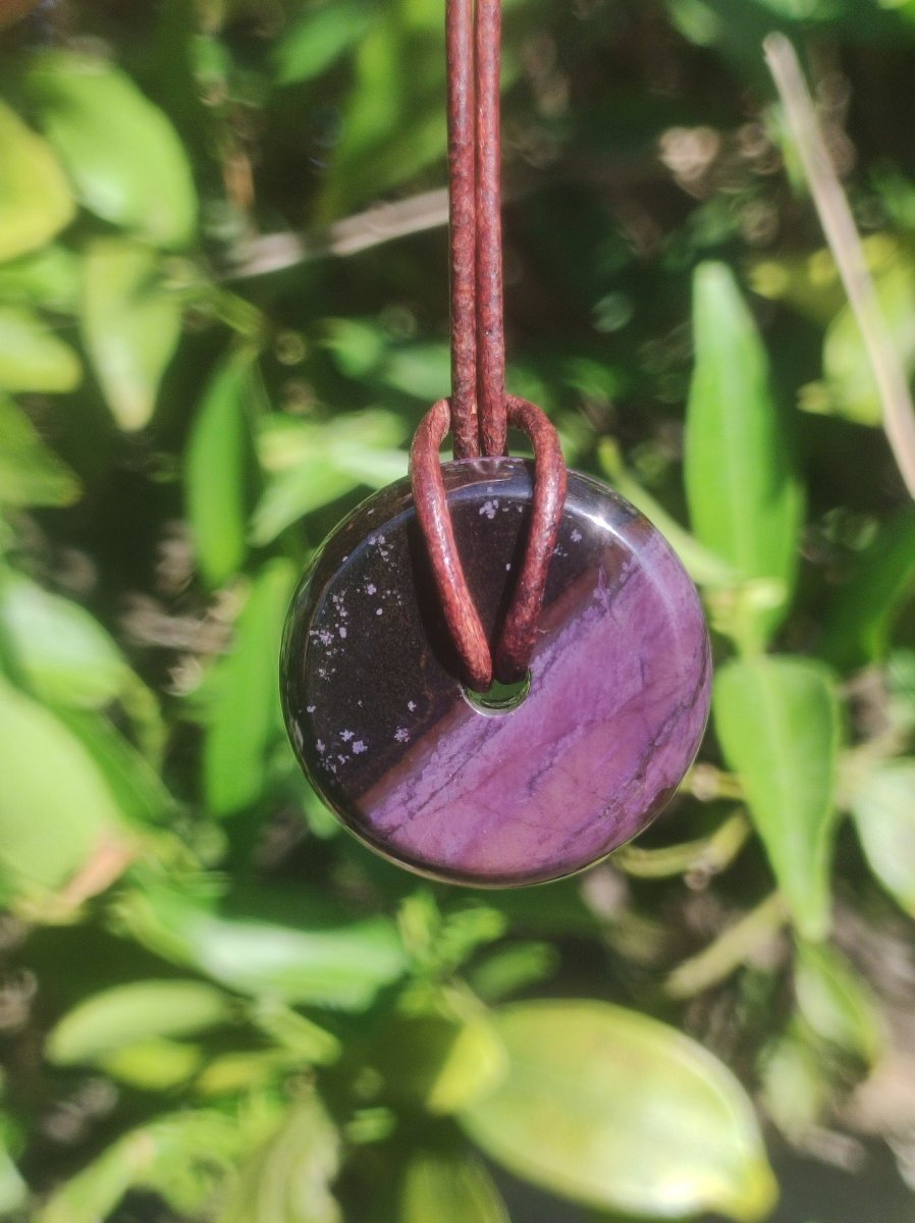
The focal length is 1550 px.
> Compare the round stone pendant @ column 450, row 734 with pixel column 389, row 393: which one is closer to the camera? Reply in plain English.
When the round stone pendant @ column 450, row 734 and pixel column 389, row 393 are compared by distance to the camera, the closer is the round stone pendant @ column 450, row 734.
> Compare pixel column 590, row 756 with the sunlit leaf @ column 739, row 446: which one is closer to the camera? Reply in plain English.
When pixel column 590, row 756 and the sunlit leaf @ column 739, row 446 are compared by distance to the camera, the closer is pixel column 590, row 756.
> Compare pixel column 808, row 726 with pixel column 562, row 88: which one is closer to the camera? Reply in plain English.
When pixel column 808, row 726 and pixel column 562, row 88 are compared by distance to the camera, the closer is pixel column 808, row 726.
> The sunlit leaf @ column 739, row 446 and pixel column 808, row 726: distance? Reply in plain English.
In the real scene, the sunlit leaf @ column 739, row 446 and pixel column 808, row 726 are separated by 3.3 centimetres, point to point.
